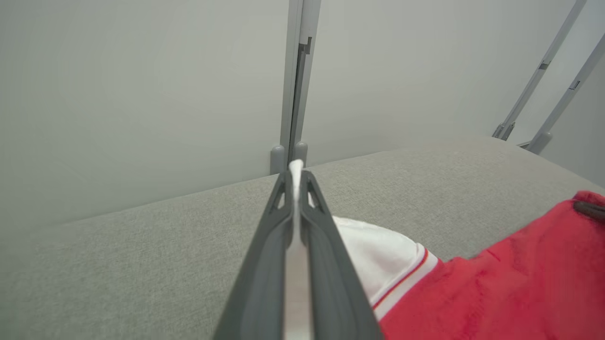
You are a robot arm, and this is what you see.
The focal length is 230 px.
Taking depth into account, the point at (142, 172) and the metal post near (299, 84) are 40.6 cm apart.
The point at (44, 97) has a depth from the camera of 36.0 cm.
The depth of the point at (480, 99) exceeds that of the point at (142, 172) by 37.2 cm.
